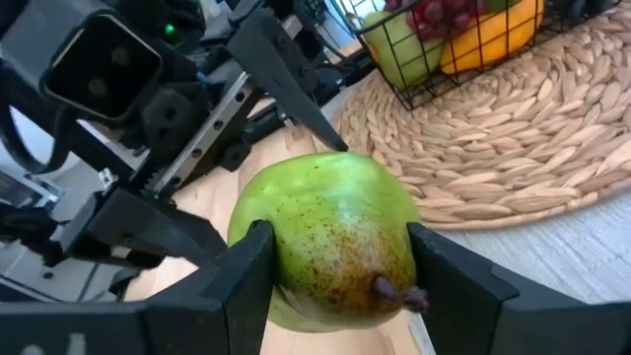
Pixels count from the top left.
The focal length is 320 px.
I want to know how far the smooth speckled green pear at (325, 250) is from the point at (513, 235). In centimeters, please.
21.1
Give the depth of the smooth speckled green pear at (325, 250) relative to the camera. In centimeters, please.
9.2
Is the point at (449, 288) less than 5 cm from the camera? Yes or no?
No
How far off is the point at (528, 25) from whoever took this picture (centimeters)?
33.2
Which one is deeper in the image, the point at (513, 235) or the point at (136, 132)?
point at (513, 235)
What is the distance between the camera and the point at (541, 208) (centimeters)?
23.4
